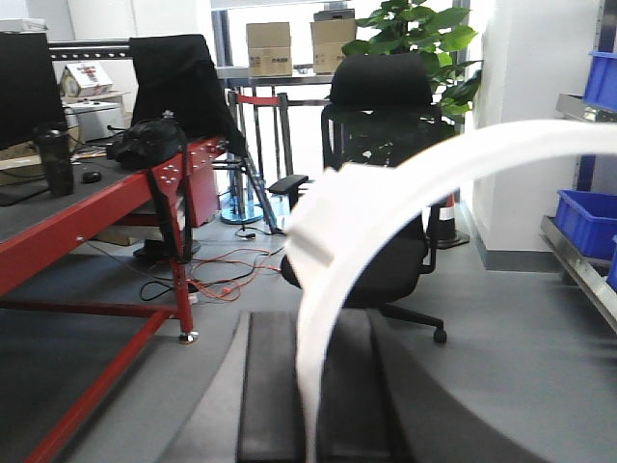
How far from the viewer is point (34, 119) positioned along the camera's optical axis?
1473 millimetres

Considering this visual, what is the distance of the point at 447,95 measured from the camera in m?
2.583

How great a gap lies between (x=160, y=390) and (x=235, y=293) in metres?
0.653

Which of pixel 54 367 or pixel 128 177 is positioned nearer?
pixel 128 177

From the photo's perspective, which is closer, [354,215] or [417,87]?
[354,215]

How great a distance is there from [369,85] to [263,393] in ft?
5.841

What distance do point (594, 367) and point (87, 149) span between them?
2042mm

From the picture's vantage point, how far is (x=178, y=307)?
190.8 cm

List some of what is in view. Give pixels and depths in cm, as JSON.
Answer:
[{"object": "thicker coupling", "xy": [318, 225], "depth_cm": 9.2}, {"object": "white PVC pipe", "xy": [405, 184], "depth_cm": 8.3}]

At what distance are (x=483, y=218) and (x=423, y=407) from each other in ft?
7.992

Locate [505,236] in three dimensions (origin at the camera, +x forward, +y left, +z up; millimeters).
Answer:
(2206, -930, -89)

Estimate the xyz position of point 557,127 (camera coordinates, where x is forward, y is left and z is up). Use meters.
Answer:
(0.081, -0.043, 0.015)

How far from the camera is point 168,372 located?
1782mm

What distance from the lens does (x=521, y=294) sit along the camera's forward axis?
6.829ft

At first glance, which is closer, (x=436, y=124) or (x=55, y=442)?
(x=55, y=442)

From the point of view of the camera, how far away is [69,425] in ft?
4.630

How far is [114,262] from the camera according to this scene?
8.736 ft

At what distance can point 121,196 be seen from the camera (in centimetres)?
150.8
